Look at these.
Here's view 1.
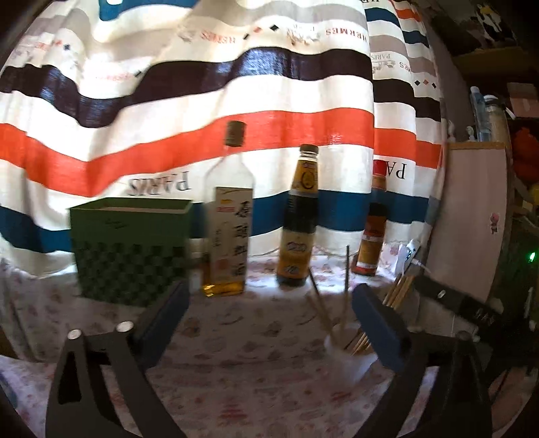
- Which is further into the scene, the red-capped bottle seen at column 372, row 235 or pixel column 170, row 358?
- the red-capped bottle seen at column 372, row 235
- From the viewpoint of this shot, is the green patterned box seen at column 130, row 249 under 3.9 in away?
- no
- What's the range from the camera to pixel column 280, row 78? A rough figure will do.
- 11 in
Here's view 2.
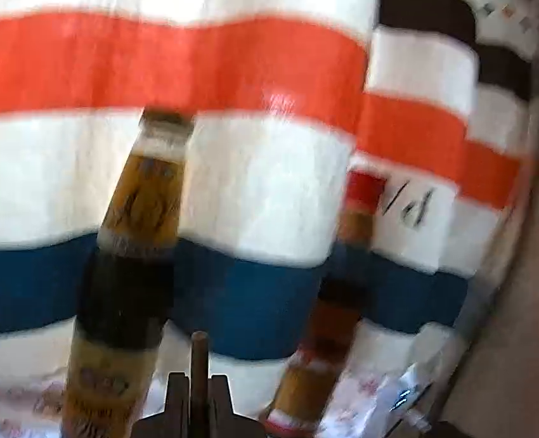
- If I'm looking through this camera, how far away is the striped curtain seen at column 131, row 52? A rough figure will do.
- 8 in
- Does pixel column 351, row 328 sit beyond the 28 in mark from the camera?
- no
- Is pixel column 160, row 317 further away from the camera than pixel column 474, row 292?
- no
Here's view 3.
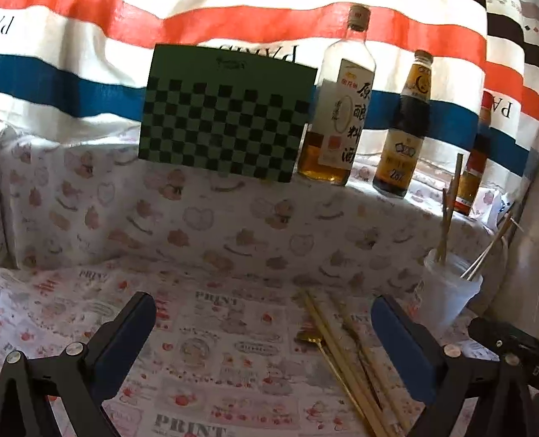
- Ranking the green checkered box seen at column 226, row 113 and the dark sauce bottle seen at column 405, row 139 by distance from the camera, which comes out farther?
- the dark sauce bottle
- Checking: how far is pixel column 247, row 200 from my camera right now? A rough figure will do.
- 12 in
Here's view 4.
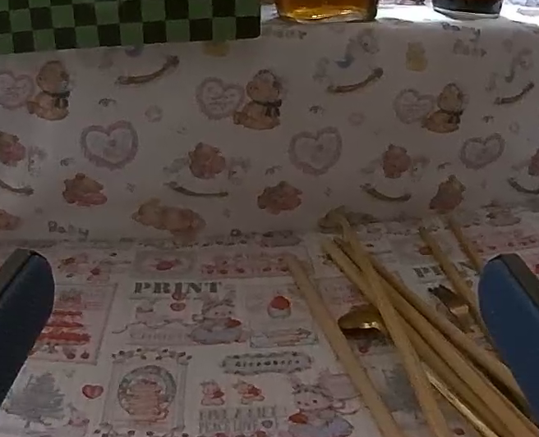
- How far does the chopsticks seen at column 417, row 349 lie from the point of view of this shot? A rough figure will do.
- 10 in
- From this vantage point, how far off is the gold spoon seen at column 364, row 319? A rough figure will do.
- 11 in
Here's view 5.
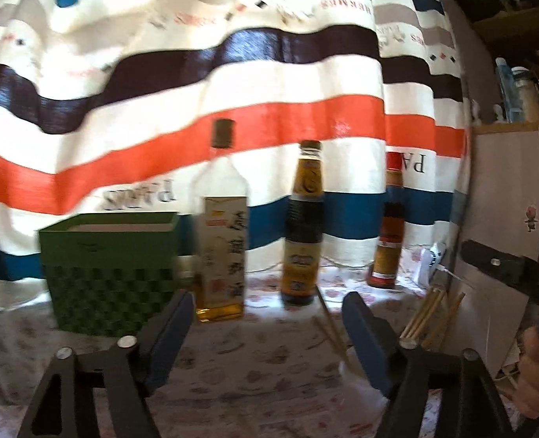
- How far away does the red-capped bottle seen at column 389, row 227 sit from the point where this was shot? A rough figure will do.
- 16 in
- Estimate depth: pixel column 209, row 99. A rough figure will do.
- 12 in
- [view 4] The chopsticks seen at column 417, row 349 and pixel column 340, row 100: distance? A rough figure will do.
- 7 in
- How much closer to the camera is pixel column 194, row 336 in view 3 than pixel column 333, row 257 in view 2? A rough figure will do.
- 4 in
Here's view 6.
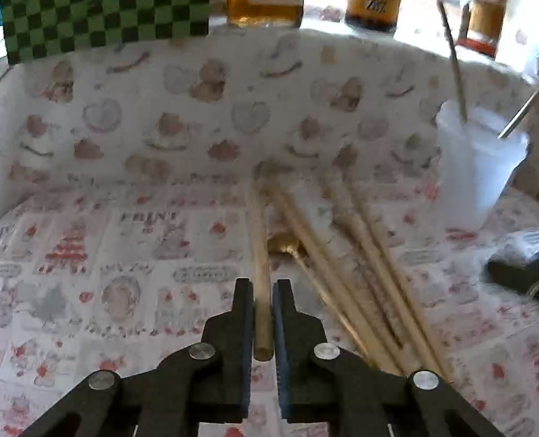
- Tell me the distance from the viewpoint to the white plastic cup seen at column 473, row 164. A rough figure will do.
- 9 in
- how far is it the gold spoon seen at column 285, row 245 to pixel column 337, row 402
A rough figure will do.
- 7 in
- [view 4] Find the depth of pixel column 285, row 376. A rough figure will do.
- 10 in
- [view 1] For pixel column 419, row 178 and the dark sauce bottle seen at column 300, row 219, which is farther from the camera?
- pixel column 419, row 178
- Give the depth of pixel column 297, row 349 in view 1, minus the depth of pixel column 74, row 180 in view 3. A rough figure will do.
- 3 in
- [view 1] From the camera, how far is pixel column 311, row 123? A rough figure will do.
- 13 in
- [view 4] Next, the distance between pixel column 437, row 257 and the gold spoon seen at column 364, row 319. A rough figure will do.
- 3 in
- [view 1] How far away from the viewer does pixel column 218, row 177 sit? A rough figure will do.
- 11 in
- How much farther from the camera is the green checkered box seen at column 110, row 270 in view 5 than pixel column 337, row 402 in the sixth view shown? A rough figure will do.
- 6 in
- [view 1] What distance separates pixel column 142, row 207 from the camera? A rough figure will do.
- 12 in
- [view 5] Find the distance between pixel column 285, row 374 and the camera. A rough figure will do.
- 13 in
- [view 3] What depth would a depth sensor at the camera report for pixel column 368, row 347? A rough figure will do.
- 10 in
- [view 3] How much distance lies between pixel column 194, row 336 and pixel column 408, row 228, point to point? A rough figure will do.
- 13 in
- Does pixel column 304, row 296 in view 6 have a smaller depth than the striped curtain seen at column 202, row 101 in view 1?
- yes
